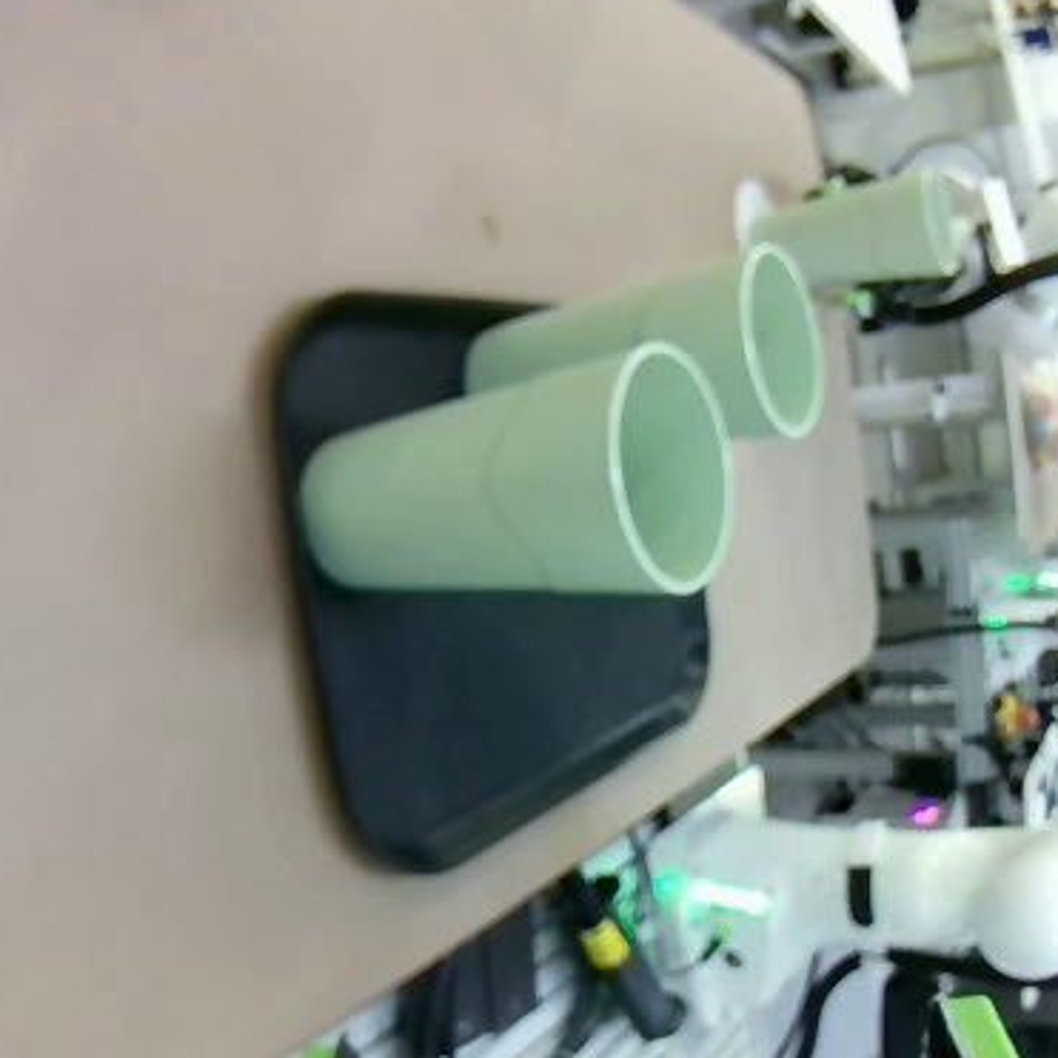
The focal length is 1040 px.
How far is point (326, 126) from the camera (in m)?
0.421
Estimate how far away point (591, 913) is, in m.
0.804
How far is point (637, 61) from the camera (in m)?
0.658
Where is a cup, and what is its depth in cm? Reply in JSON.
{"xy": [583, 477], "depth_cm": 32.5}
